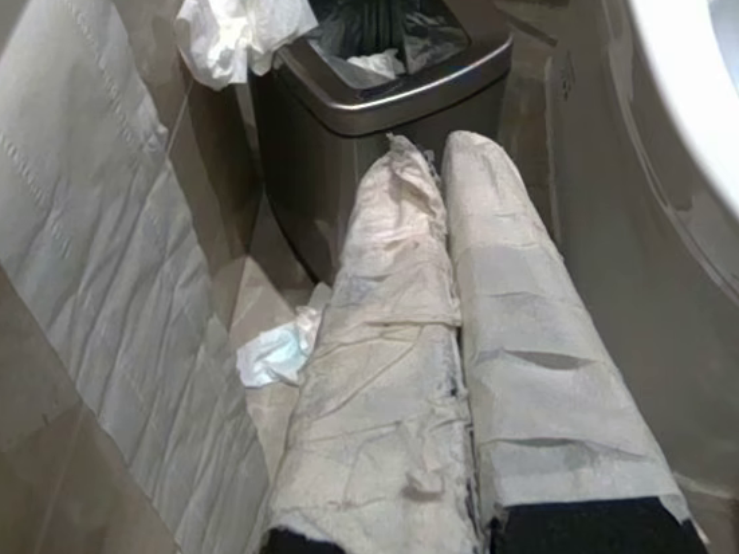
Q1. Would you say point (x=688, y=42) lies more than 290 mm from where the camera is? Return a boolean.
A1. true

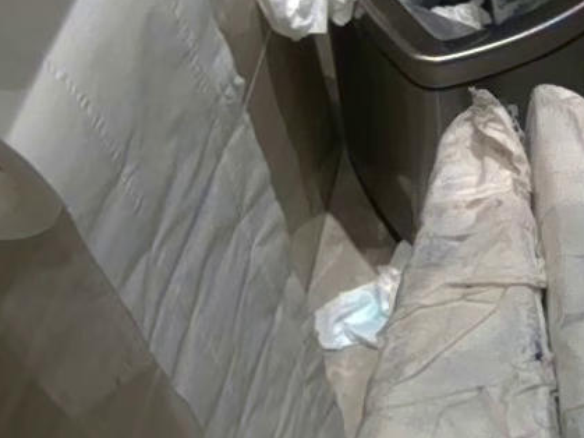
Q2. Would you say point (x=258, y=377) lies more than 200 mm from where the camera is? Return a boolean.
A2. true

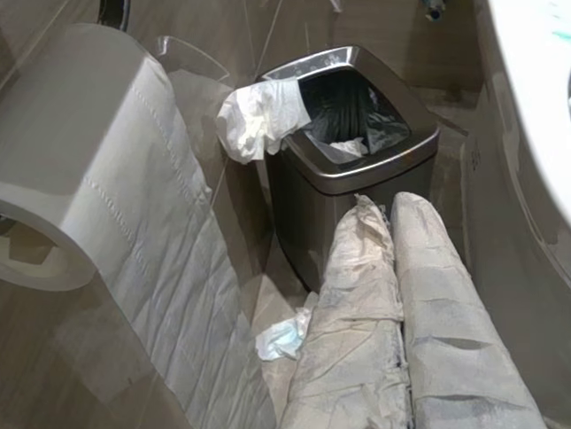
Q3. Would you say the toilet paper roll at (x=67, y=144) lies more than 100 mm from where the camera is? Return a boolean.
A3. true

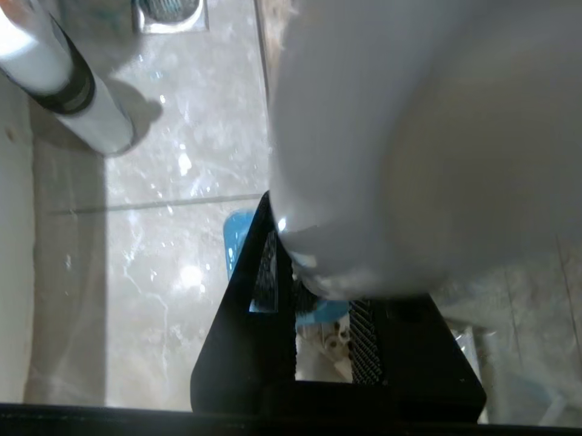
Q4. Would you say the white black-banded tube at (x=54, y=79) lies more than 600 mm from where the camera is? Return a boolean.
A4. false

